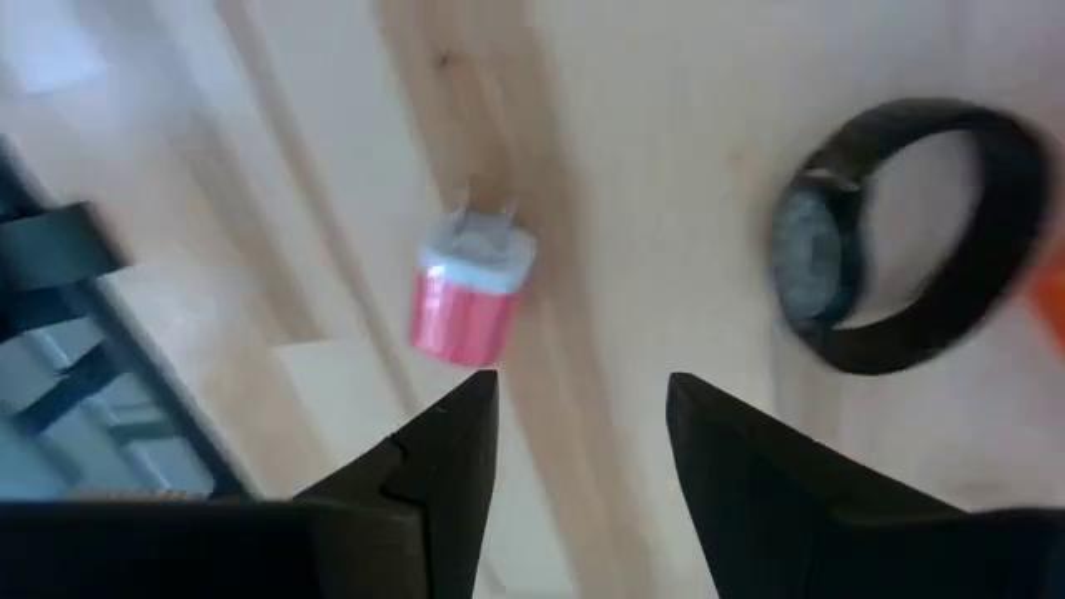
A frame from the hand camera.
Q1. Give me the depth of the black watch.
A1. Maybe 14.3 cm.

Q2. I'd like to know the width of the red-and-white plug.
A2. Maybe 2.7 cm.

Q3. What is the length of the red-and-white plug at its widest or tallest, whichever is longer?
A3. I'd put the red-and-white plug at 4.5 cm.

